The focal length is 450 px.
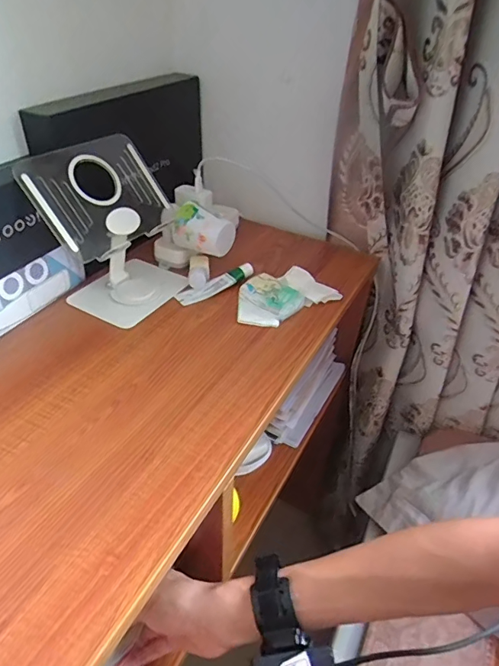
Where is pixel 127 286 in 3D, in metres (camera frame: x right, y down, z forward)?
(-0.163, -0.062, 0.609)

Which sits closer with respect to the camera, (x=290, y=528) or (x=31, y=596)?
(x=31, y=596)

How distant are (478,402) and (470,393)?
0.081 ft

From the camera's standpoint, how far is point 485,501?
620 millimetres

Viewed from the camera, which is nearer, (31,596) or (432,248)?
(31,596)

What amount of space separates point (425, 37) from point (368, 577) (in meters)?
0.55

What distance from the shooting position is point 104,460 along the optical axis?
0.40m

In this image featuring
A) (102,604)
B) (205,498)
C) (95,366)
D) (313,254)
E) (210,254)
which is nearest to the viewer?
(102,604)

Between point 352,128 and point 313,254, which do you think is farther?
point 313,254

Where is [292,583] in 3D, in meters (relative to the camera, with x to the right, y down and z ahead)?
(0.038, 0.220, 0.400)

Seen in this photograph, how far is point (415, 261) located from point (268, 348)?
0.841 ft

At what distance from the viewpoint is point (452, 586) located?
0.37 metres

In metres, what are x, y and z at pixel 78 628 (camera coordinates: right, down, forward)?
(-0.113, 0.195, 0.300)

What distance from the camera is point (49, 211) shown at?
49.0 cm

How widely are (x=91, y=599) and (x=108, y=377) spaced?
22.0 cm

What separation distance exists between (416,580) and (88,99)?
0.77 meters

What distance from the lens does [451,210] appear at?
583 mm

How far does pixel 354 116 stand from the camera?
22.75 inches

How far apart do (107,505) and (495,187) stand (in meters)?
0.53

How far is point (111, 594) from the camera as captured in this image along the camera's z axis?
31.7 cm

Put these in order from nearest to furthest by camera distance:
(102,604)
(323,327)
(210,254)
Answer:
1. (102,604)
2. (323,327)
3. (210,254)

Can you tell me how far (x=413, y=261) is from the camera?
632 mm

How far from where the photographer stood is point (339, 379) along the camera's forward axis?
2.726 ft
